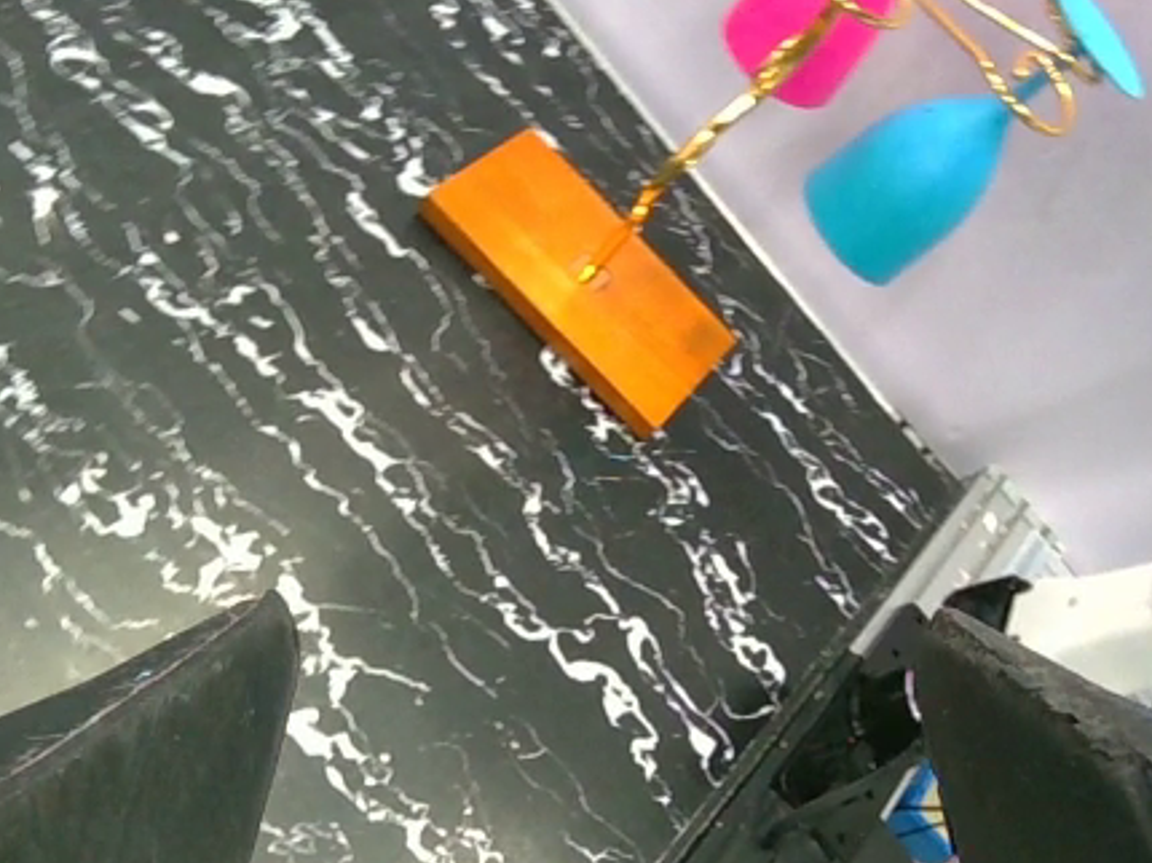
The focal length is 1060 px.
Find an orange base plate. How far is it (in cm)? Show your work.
Location: (515, 213)
Endpoints: (470, 164), (692, 389)
Size in pixels = sqrt((692 - 470)**2 + (389 - 164)**2) = 316 px
Physical size ~ 21.0 cm
Depth = focal length * physical size / size in pixels = 1060 * 21.0 / 316 = 70.4 cm
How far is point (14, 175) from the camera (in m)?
0.552
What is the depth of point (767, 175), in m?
0.859
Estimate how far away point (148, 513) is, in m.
0.516
